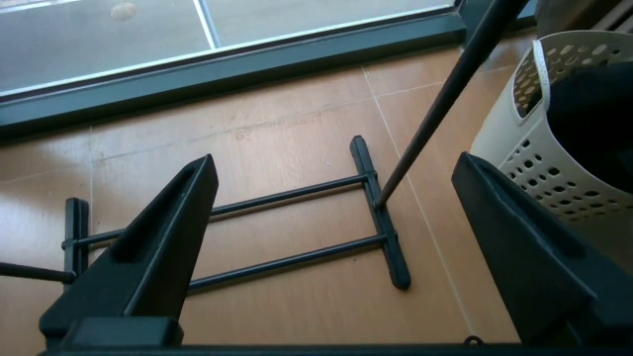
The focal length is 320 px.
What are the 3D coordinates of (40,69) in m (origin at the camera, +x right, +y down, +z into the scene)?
(-0.799, -0.318, 0.939)

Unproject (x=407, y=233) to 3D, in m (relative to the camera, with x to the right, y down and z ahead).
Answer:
(0.231, 0.136, 0.790)

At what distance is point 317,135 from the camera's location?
2.959 feet

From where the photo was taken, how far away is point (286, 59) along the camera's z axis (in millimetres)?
954

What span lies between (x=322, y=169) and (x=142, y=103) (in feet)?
1.804

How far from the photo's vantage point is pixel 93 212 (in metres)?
0.816

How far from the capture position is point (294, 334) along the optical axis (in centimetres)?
70.3

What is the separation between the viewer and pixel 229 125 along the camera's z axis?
36.04 inches

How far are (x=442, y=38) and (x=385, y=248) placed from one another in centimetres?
69.1

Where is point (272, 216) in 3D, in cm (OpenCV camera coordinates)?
(-10.3, 9.5, 81.3)

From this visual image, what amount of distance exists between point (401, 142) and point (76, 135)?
909 millimetres

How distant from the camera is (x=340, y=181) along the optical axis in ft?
2.721

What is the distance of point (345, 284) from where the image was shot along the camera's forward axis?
0.744 metres

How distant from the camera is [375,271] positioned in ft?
2.475

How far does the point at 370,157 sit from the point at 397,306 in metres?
0.367

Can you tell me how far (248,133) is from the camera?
90.4cm

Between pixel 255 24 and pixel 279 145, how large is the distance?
405mm

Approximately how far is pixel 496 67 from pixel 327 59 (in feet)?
1.690
